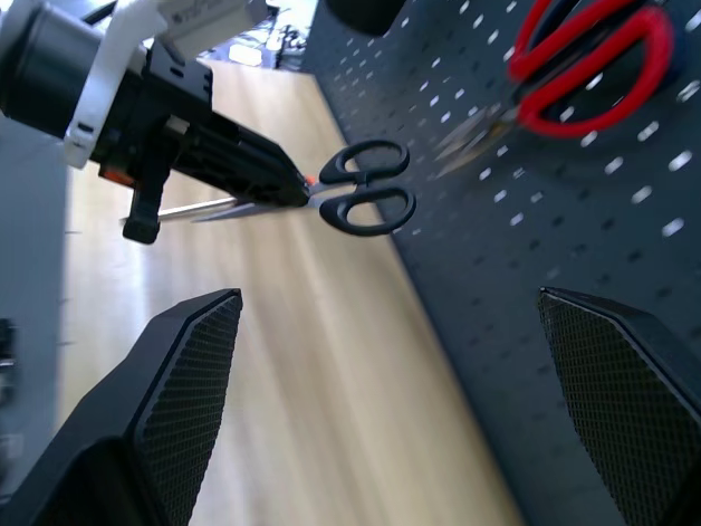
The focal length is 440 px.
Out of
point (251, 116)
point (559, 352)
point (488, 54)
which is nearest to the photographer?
point (559, 352)

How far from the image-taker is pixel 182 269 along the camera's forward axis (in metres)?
0.345

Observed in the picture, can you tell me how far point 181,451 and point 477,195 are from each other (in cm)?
30.2

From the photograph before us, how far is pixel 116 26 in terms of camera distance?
0.153 metres

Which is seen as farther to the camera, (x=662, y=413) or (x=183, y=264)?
(x=183, y=264)

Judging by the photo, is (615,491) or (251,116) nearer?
(615,491)

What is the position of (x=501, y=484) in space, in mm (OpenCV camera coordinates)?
(115, 167, 332)

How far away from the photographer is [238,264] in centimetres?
36.9

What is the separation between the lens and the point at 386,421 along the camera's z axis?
1.092 ft

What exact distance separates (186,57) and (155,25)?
16 mm

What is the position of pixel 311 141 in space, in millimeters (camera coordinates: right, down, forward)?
(-45, -142, 511)

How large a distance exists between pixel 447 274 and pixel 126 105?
0.890 feet

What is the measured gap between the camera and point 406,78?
1.334 feet

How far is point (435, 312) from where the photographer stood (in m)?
0.388

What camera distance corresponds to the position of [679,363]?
0.217 feet

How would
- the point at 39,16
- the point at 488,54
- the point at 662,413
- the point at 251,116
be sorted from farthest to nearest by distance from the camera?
the point at 251,116
the point at 488,54
the point at 39,16
the point at 662,413

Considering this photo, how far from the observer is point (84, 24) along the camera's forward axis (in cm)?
17.3

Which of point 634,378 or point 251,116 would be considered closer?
point 634,378

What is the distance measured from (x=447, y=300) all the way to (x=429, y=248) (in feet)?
0.165

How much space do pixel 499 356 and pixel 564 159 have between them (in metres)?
0.146

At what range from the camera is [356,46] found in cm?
49.7

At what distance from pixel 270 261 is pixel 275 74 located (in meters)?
0.321

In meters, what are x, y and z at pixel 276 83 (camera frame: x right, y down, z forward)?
(-0.096, -0.234, 0.567)
